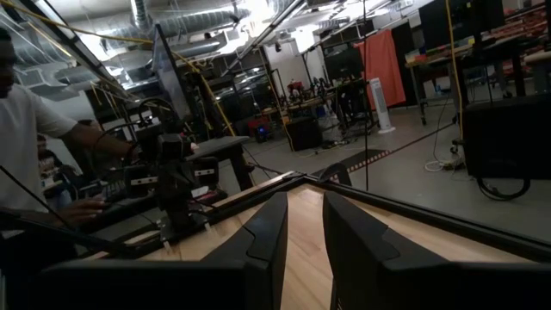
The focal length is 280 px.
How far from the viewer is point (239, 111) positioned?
234.73 inches

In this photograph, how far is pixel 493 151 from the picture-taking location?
1967 mm

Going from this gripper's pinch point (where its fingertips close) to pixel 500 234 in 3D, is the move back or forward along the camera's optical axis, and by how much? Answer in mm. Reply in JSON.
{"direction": "forward", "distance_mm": 259}

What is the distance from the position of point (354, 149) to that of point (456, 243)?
371.0 centimetres

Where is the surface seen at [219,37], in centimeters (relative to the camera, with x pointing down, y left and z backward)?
(-231.8, 111.9, -541.3)

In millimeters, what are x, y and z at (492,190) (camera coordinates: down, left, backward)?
(225, -1446, -1858)

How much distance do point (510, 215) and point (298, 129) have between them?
371.7 cm

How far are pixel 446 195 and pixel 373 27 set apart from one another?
13.924 ft

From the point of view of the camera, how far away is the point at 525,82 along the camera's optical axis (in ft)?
8.134

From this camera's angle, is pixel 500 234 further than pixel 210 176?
No

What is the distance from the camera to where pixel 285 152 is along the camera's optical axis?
17.060 feet

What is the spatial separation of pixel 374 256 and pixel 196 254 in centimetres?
60.8

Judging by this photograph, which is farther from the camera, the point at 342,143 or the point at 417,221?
the point at 342,143

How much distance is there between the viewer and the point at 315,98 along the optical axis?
5.255 metres

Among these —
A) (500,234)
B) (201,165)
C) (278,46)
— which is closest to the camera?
(500,234)

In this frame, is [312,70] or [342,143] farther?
[312,70]

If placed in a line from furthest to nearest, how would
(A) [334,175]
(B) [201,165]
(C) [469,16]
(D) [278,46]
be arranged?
(D) [278,46] → (C) [469,16] → (A) [334,175] → (B) [201,165]

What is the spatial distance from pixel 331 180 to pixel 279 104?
197.79 inches

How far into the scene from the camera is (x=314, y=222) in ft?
1.924

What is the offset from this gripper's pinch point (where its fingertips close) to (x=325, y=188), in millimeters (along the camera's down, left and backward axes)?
(63, -116, -633)

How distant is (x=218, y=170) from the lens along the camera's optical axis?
64.0cm

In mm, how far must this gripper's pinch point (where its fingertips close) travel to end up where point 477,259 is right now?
360

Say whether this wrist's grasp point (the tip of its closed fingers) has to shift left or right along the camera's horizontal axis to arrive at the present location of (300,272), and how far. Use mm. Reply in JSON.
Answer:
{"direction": "right", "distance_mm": 27}

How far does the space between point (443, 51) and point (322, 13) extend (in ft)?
11.243

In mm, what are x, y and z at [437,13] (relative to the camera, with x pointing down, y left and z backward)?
(-1293, -1447, -2496)

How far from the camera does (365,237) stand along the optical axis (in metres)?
0.070

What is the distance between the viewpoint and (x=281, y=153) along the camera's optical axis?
5190mm
